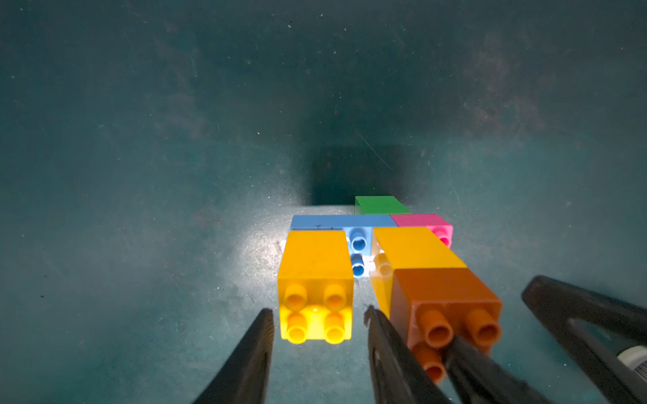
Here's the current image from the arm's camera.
Is the pointing axis of your fingers within 30 mm of the pink brick at pixel <430, 221>? (Y/N) Answer: N
Is the pointing axis of your fingers within 20 mm of the green brick at pixel <369, 205>? (Y/N) Answer: N
